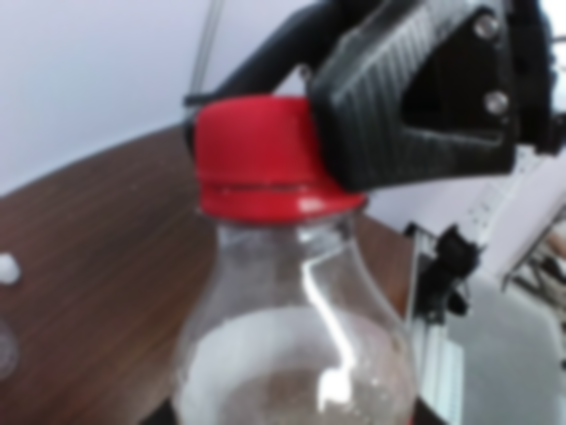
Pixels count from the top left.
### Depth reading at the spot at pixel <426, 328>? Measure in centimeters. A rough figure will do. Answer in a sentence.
The z-distance from the camera to the spot at pixel <426, 328> is 46 centimeters.

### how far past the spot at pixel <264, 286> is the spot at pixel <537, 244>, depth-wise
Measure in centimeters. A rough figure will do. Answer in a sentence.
The distance from the camera to the spot at pixel <537, 244> minus the distance to the spot at pixel <264, 286> comes out to 51 centimeters.

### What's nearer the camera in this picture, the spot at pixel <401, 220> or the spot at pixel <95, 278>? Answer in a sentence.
In the comparison between the spot at pixel <401, 220> and the spot at pixel <95, 278>, the closer to the camera is the spot at pixel <95, 278>.

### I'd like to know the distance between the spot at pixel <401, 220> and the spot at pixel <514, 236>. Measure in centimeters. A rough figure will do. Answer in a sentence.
A string stretched from the spot at pixel <401, 220> to the spot at pixel <514, 236> would measure 31 centimeters.

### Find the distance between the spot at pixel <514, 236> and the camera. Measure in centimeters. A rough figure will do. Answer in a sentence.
From the lens, the spot at pixel <514, 236> is about 61 centimeters away.

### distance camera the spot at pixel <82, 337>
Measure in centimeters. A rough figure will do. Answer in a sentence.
The spot at pixel <82, 337> sits 27 centimeters from the camera.

